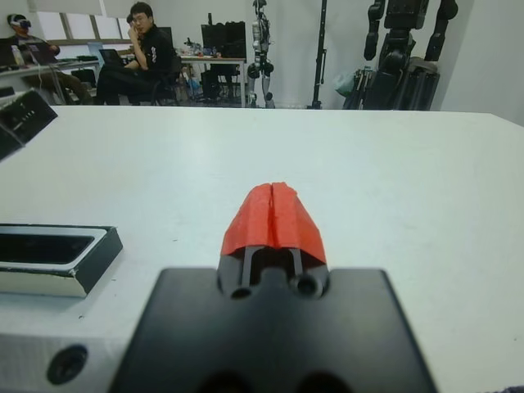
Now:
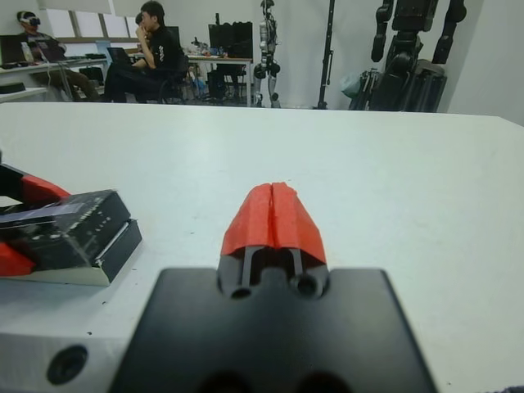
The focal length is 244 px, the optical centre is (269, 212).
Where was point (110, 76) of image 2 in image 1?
[102, 78]
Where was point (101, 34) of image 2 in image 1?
[92, 36]
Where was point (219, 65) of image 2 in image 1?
[212, 65]
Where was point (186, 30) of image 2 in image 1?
[178, 31]
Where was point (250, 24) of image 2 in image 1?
[242, 23]
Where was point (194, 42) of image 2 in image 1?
[187, 42]
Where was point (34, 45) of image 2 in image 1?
[25, 48]
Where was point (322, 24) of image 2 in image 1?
[315, 23]
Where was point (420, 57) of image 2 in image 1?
[413, 55]
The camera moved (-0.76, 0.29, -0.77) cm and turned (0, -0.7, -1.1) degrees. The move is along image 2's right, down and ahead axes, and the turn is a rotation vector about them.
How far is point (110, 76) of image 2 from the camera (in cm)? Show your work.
Same point in image 1: (102, 78)
Lens distortion: small
With the camera's turn undone = (102, 78) rotated by (0, 0.7, 1.1) degrees = (109, 76)
Disparity in x = 109 - 110 = -1 px, too small to triangulate
Depth by eye ≈ 215.1 cm
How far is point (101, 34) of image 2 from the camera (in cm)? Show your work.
Same point in image 1: (92, 36)
Lens distortion: small
With the camera's turn undone = (92, 36) rotated by (0, 0.7, 1.1) degrees = (100, 34)
Disparity in x = 100 - 101 = -1 px, too small to triangulate
Depth by eye ≈ 295.4 cm
